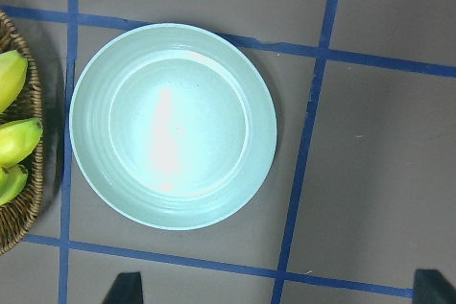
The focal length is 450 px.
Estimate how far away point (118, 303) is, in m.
0.12
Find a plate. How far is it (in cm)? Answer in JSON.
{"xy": [172, 117], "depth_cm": 44.0}
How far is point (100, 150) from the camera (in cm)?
44.3
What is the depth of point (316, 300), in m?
0.50
